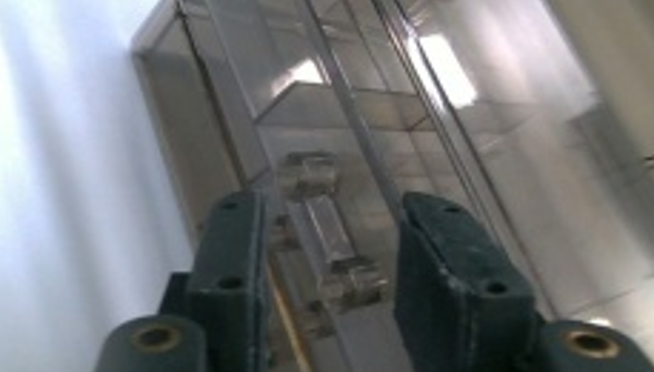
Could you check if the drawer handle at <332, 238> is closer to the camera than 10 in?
Yep

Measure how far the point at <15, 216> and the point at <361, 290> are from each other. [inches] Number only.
4

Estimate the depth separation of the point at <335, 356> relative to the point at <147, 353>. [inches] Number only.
4

